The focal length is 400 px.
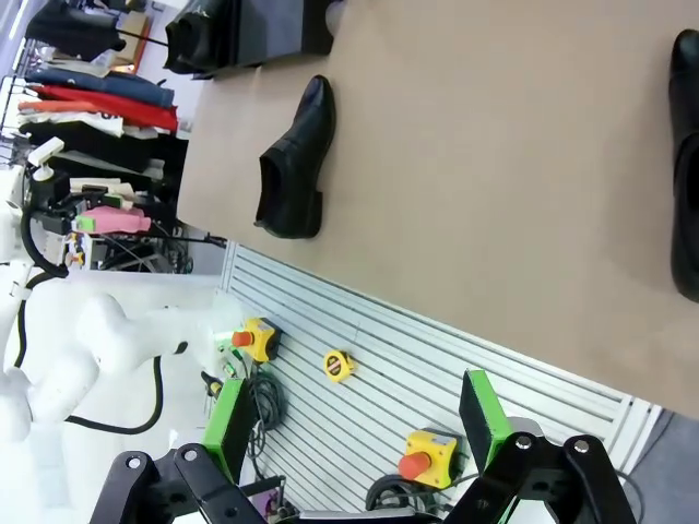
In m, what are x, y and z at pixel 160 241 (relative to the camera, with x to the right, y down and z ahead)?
(-1.736, -0.246, 3.370)

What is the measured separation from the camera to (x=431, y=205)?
1.604 feet

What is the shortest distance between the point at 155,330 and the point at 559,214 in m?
0.812

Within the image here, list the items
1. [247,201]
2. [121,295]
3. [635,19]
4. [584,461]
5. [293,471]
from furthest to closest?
1. [121,295]
2. [293,471]
3. [247,201]
4. [635,19]
5. [584,461]

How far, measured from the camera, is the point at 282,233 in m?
0.581

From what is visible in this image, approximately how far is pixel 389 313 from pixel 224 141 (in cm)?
53.9

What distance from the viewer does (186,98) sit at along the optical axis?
316.7 centimetres

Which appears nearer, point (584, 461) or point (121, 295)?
point (584, 461)

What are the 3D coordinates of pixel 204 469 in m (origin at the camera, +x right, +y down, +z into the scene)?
(-0.039, 0.054, 0.093)

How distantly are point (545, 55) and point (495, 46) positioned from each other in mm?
70

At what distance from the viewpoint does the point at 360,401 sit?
0.733 m

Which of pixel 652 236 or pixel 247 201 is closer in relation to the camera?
pixel 652 236

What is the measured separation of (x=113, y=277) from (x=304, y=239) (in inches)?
62.24

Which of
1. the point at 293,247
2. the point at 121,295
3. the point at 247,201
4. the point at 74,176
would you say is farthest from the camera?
the point at 121,295

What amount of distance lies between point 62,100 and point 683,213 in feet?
6.381

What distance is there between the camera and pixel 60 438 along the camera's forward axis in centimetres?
156.2

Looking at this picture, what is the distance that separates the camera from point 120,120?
57.68 inches

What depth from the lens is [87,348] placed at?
2.326 feet

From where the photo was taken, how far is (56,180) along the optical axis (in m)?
0.531

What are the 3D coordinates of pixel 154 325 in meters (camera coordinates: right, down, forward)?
(-0.438, 0.129, 0.816)

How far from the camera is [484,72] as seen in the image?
0.436 metres

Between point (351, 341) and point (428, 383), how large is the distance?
0.184 m

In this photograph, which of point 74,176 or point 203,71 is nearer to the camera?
point 203,71
